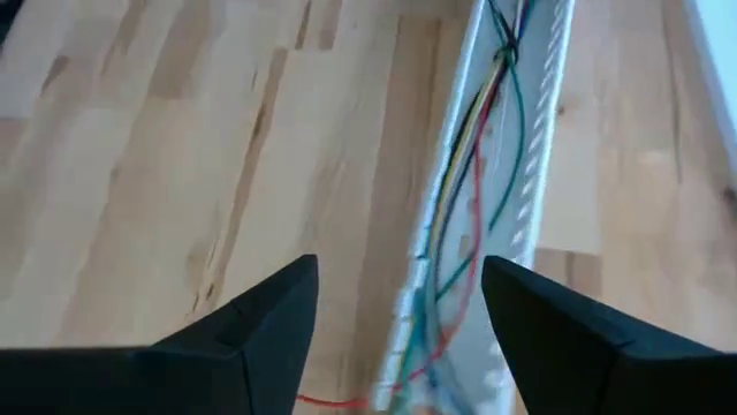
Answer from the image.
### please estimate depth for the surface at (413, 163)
~23.6 cm.

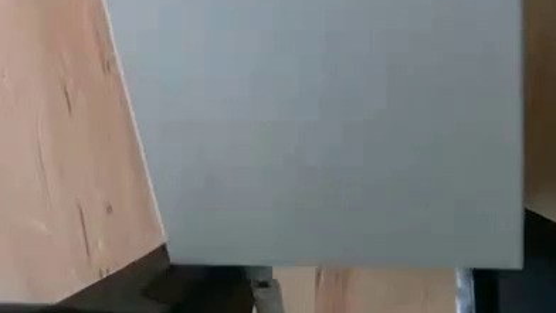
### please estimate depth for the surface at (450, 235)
~6.4 cm.

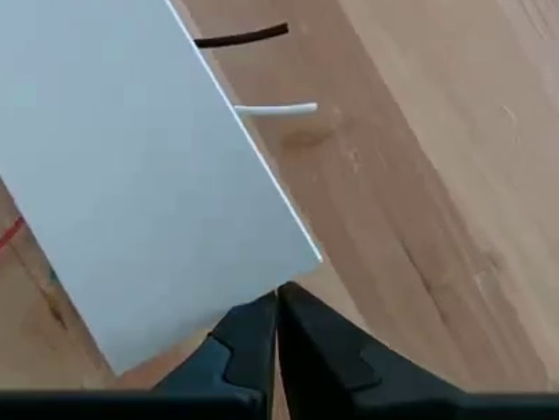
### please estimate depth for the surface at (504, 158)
~15.6 cm.

